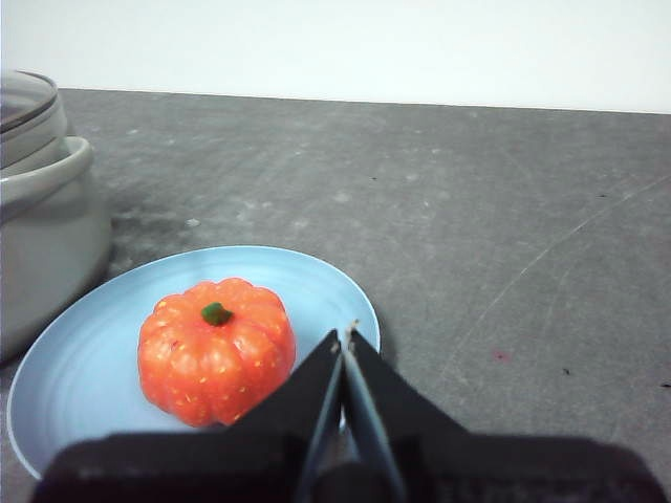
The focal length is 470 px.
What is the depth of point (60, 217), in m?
0.286
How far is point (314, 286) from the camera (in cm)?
33.3
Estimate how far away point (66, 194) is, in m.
0.287
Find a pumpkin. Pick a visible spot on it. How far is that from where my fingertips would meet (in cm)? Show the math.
Where the fingertips would meet: pixel (343, 341), depth ≈ 13.4 cm
Pumpkin: pixel (215, 349), depth ≈ 22.4 cm
Forward = object depth - fingertip depth = 22.4 - 13.4 = 9.0 cm
Right of the fingertips ≈ -6.1 cm
Down from the fingertips ≈ 2.1 cm
Distance = sqrt(forward^2 + right^2 + down^2) = sqrt(9.0^2 + (-6.1)^2 + 2.1^2) = 11.1 cm
